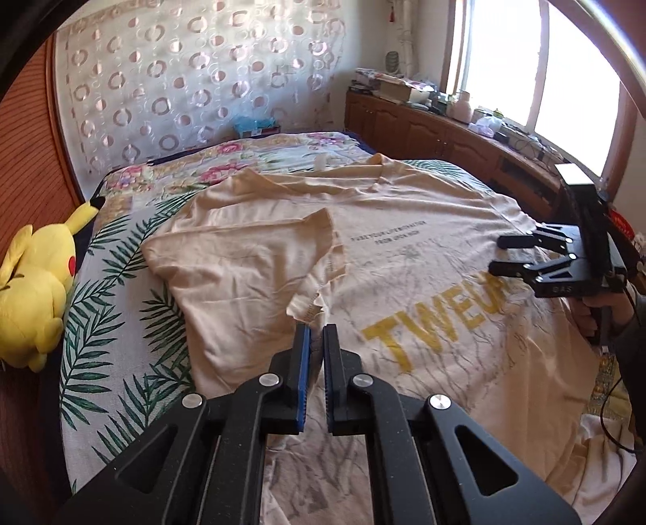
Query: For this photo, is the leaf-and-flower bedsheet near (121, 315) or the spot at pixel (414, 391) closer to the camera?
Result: the spot at pixel (414, 391)
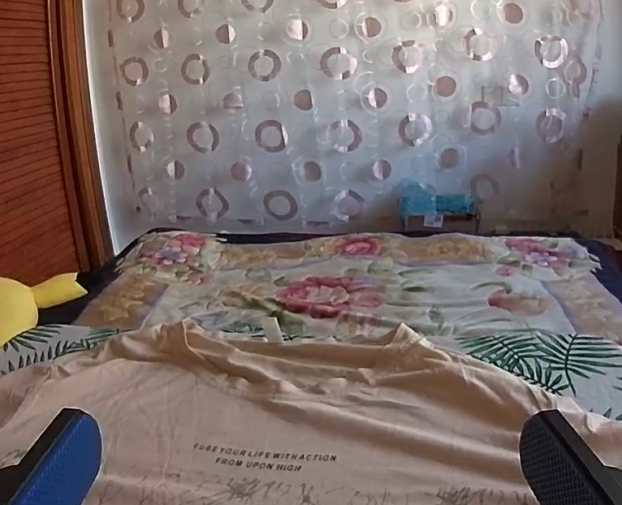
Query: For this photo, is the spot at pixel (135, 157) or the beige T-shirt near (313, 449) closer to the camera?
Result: the beige T-shirt near (313, 449)
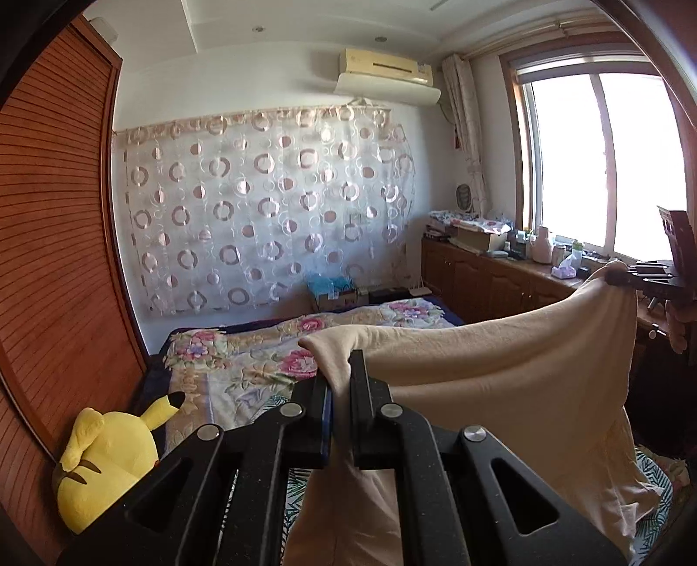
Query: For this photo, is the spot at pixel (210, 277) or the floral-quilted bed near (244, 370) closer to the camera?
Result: the floral-quilted bed near (244, 370)
